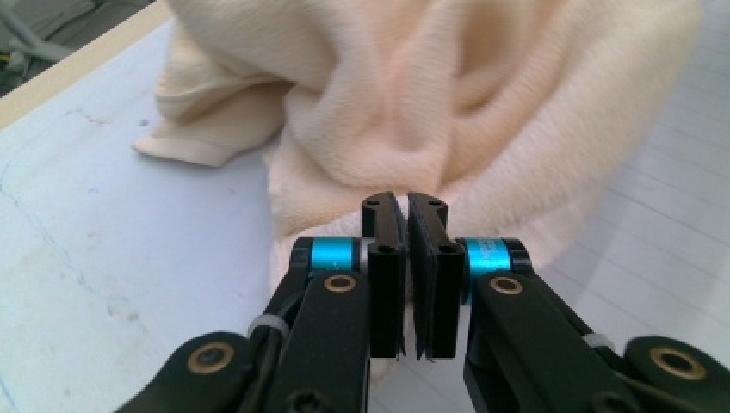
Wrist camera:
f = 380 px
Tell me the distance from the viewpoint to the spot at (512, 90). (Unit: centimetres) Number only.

17.6

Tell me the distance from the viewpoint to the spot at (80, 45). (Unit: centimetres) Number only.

142.6

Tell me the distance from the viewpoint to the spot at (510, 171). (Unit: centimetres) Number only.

14.9

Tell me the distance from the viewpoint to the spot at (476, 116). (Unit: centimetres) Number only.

18.3

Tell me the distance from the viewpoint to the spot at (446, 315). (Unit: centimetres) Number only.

8.3

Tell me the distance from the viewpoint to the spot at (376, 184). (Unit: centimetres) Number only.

18.5

